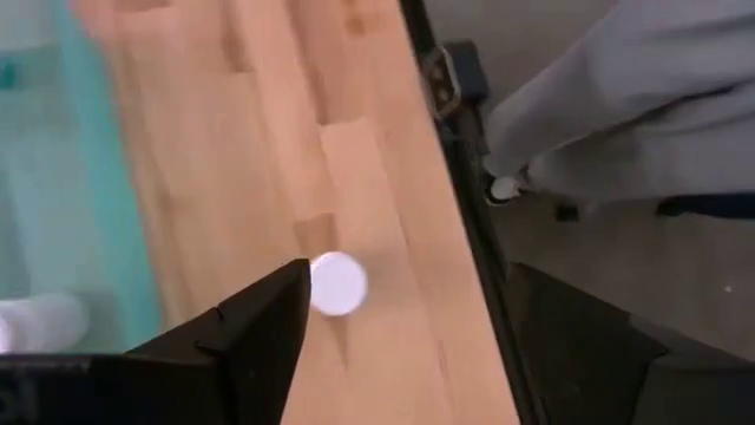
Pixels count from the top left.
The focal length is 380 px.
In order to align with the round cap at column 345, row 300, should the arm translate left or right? Left
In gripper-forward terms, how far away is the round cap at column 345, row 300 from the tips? 12.6 centimetres
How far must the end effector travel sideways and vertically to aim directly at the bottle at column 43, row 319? 20.6 centimetres left, 7.6 centimetres down
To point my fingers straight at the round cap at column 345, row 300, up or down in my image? Down
